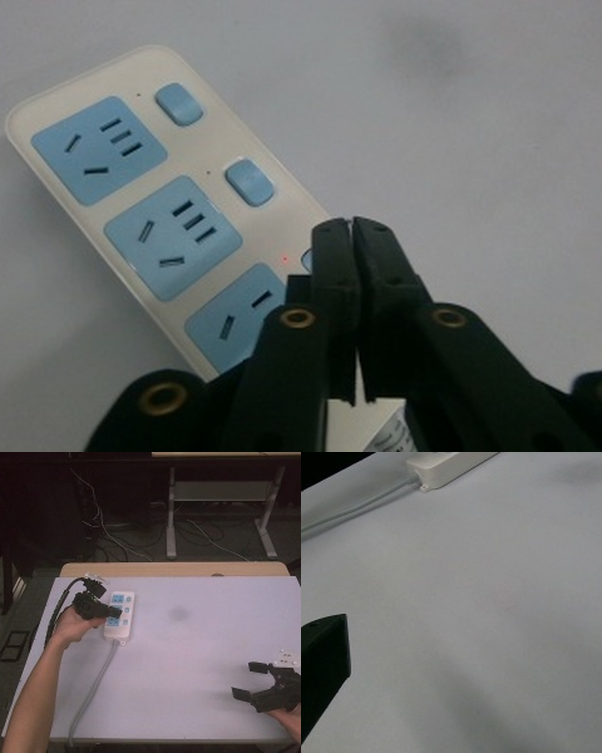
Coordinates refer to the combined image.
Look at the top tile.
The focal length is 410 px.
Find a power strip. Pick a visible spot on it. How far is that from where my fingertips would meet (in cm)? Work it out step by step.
Where the fingertips would meet: pixel (345, 253), depth ≈ 11.4 cm
Power strip: pixel (166, 234), depth ≈ 13.8 cm
Ahead = object depth - fingertip depth = 13.8 - 11.4 = 2.4 cm
Right of the fingertips ≈ -5.8 cm
Down from the fingertips ≈ -0.5 cm
Straight-line distance = √(ahead² + right² + down²) = √(2.4² + (-5.8)² + (-0.5)²) = 6.3 cm
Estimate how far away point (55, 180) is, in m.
0.136
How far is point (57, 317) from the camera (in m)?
0.149
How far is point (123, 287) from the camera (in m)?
0.157
